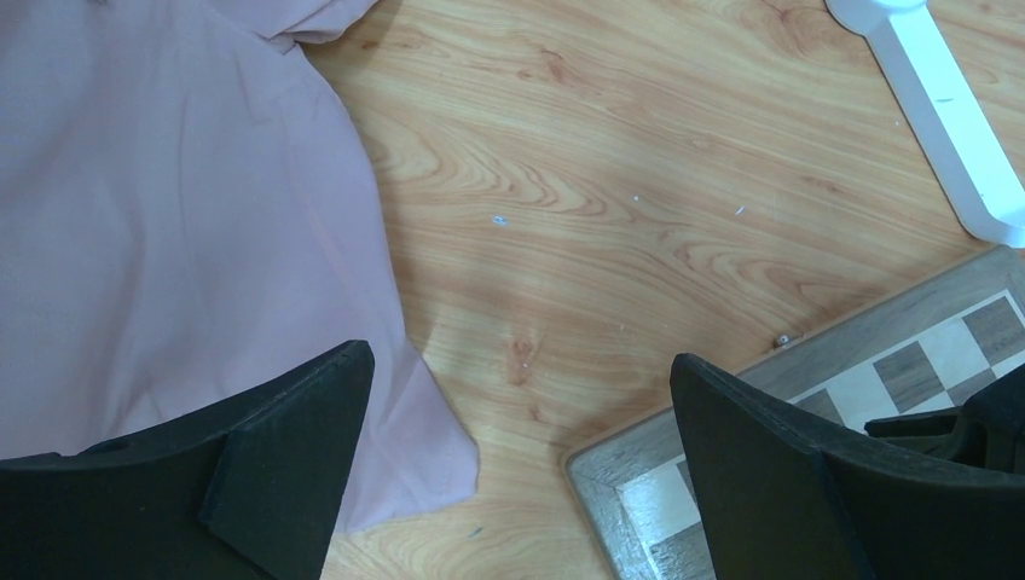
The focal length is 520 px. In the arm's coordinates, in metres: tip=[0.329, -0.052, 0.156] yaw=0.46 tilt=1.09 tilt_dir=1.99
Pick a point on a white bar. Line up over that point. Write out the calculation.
White bar: pixel (948, 115)
Where the gripper would land: (501, 384)
Error right in the picture ≈ 0.265 m
Error up in the picture ≈ 0.166 m
Picture right, in the arm's axes = (cos(yaw), sin(yaw)) = (cos(0.46), sin(0.46)) = (0.896, 0.444)
Picture up, in the arm's axes = (-sin(yaw), cos(yaw)) = (-0.444, 0.896)
Move = error right × picture right + error up × picture up = 0.265 × (0.896, 0.444) + 0.166 × (-0.444, 0.896) = (0.164, 0.266) m
Goal = tip + move = (0.329, -0.052) + (0.164, 0.266) = (0.493, 0.214) m
Distance to move = √(0.164² + 0.266²) = 0.312 m
Already lined up (within 0.02 m)? 0.312 ≥ 0.02, so no
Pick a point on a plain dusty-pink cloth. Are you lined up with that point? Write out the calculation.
Plain dusty-pink cloth: pixel (157, 218)
Where the gripper would land: (501, 384)
Error right in the picture ≈ -0.146 m
Error up in the picture ≈ 0.060 m
Picture right, in the arm's axes = (cos(yaw), sin(yaw)) = (cos(0.46), sin(0.46)) = (0.896, 0.444)
Picture up, in the arm's axes = (-sin(yaw), cos(yaw)) = (-0.444, 0.896)
Move = error right × picture right + error up × picture up = -0.146 × (0.896, 0.444) + 0.060 × (-0.444, 0.896) = (-0.157, -0.011) m
Goal = tip + move = (0.329, -0.052) + (-0.157, -0.011) = (0.172, -0.063) m
Distance to move = √((-0.157)² + (-0.011)²) = 0.157 m
Lined up (within 0.02 m)? 0.157 ≥ 0.02, so no
